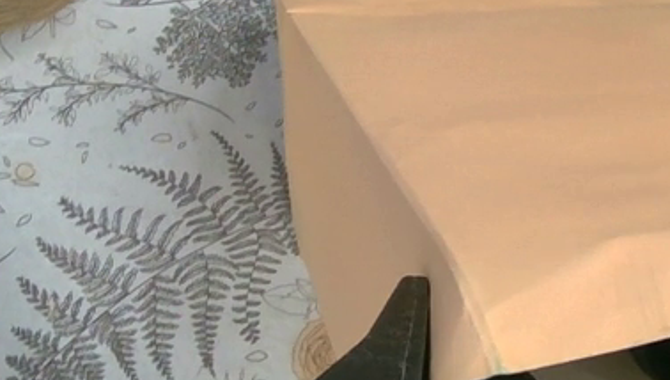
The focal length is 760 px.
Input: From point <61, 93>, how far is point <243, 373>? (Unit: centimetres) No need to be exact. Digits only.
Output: 15
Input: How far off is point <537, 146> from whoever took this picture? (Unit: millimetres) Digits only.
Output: 159
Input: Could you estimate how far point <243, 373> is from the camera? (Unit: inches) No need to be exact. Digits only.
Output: 14
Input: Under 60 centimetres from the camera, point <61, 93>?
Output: Yes.
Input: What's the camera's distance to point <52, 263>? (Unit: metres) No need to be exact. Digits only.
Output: 0.35
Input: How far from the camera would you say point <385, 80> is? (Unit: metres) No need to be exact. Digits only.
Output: 0.20
